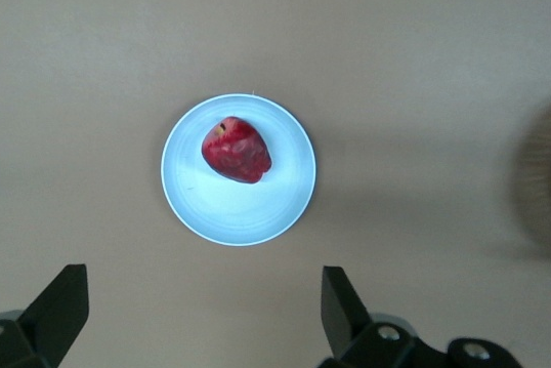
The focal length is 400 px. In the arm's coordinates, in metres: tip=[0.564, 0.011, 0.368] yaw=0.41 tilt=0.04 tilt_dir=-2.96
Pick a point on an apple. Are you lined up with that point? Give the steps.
Apple: pixel (234, 150)
Where the gripper would land: (231, 171)
Offset right in the image ≈ 0.004 m
Offset up in the image ≈ 0.027 m
Image right, in the arm's axes = (cos(yaw), sin(yaw)) = (cos(0.41), sin(0.41)) = (0.917, 0.399)
Image up, in the arm's axes = (-sin(yaw), cos(yaw)) = (-0.399, 0.917)
Move = offset right × image right + offset up × image up = 0.004 × (0.917, 0.399) + 0.027 × (-0.399, 0.917) = (-0.007, 0.026) m
New position = tip + move = (0.564, 0.011) + (-0.007, 0.026) = (0.557, 0.037) m
Distance to move = √((-0.007)² + 0.026²) = 0.027 m
Lined up (within 0.02 m)? 0.027 ≥ 0.02, so no
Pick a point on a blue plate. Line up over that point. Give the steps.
Blue plate: pixel (231, 212)
Where the gripper would land: (231, 171)
Offset right in the image ≈ -0.003 m
Offset up in the image ≈ -0.067 m
Image right, in the arm's axes = (cos(yaw), sin(yaw)) = (cos(0.41), sin(0.41)) = (0.917, 0.399)
Image up, in the arm's axes = (-sin(yaw), cos(yaw)) = (-0.399, 0.917)
Move = offset right × image right + offset up × image up = -0.003 × (0.917, 0.399) + (-0.067) × (-0.399, 0.917) = (0.024, -0.063) m
New position = tip + move = (0.564, 0.011) + (0.024, -0.063) = (0.588, -0.052) m
Distance to move = √(0.024² + (-0.063)²) = 0.067 m
Lined up already (within 0.02 m)? 0.067 ≥ 0.02, so no
